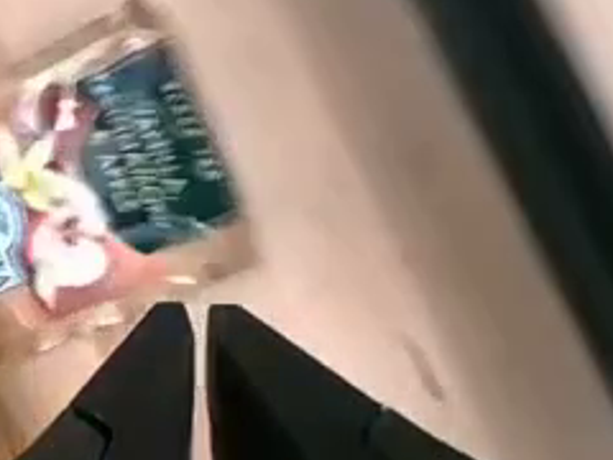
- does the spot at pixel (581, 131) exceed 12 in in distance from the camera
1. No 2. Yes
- 1
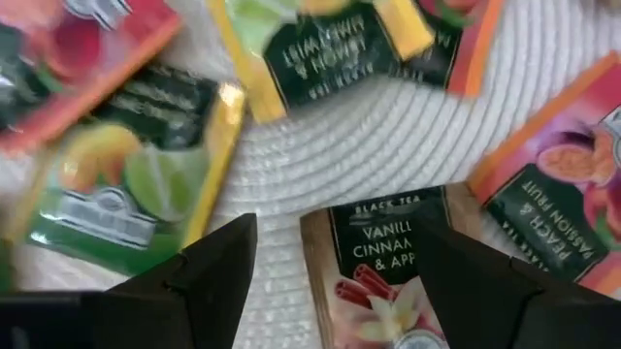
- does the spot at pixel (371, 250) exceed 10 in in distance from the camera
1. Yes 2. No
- 2
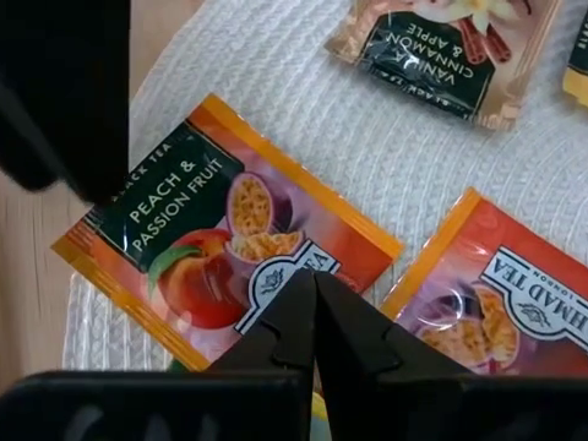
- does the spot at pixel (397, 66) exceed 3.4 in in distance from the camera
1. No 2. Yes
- 2
